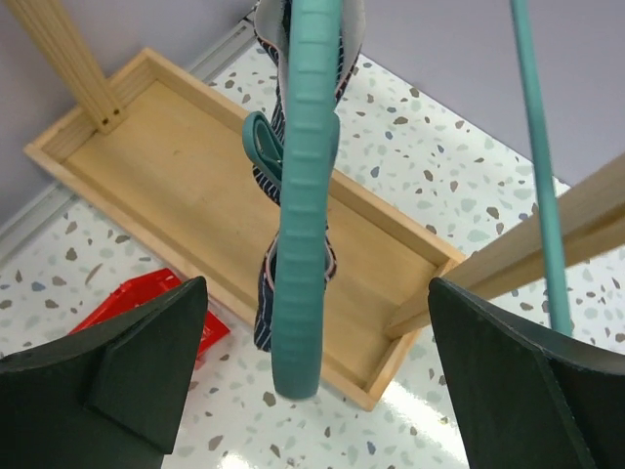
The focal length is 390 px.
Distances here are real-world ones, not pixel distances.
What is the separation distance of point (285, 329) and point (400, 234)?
458 millimetres

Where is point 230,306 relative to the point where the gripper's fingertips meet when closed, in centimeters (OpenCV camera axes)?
(-10.6, 6.2, 31.5)

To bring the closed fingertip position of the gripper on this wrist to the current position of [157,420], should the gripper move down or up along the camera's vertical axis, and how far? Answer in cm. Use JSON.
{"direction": "down", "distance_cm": 3.2}

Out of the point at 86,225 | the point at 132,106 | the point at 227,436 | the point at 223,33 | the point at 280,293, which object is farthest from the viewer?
the point at 223,33

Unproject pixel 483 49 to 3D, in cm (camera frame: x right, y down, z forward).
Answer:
(23.3, -27.2, 54.2)

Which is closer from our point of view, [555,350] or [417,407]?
[555,350]

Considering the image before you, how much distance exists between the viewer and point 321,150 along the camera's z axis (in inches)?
3.41

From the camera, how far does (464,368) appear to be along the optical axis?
0.112 m

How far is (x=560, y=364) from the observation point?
68mm

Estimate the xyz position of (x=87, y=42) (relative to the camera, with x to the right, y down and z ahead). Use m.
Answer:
(-0.314, -0.267, 0.511)

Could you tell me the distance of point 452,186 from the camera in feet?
1.978

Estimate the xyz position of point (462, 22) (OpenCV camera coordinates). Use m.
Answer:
(0.199, -0.305, 0.532)

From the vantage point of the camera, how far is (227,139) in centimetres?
59.3

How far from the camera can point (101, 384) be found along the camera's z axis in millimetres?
78

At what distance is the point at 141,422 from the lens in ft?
0.311

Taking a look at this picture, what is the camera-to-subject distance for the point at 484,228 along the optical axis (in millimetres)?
582

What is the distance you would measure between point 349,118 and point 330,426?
18.10 inches

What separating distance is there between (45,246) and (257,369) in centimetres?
34.0

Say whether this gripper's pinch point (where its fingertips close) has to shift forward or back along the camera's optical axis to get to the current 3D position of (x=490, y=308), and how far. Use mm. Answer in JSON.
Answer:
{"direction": "back", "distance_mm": 40}

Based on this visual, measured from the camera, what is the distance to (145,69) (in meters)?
0.592

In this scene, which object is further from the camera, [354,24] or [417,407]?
[417,407]

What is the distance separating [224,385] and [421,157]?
0.444m

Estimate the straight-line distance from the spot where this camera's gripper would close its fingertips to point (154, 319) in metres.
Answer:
0.064

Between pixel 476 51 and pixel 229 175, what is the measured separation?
0.404 metres

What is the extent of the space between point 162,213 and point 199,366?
22.0 centimetres

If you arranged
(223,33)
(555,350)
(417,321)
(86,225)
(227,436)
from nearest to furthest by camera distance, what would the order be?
(555,350), (417,321), (227,436), (86,225), (223,33)

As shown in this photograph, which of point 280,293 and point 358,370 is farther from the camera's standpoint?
point 358,370
